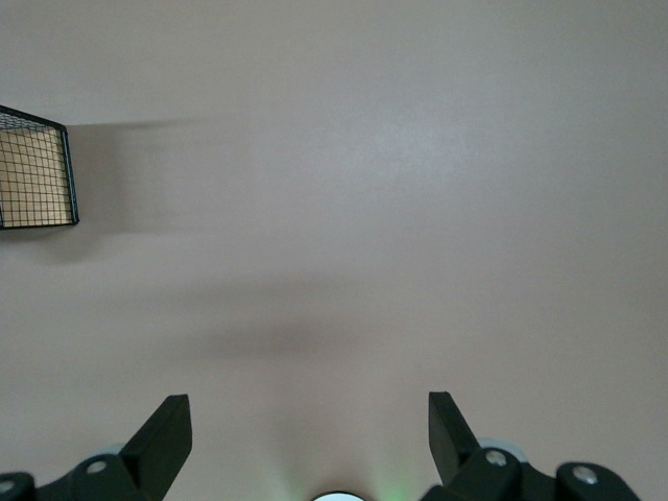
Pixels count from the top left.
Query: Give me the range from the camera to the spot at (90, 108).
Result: 63.0 centimetres
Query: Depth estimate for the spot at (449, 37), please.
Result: 60.5 centimetres
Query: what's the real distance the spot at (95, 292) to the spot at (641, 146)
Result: 90.4 centimetres
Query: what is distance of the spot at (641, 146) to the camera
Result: 61.7 centimetres
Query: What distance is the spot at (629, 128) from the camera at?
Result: 61.4 centimetres
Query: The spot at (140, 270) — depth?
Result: 66.3 centimetres
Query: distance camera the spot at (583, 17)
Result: 59.6 centimetres
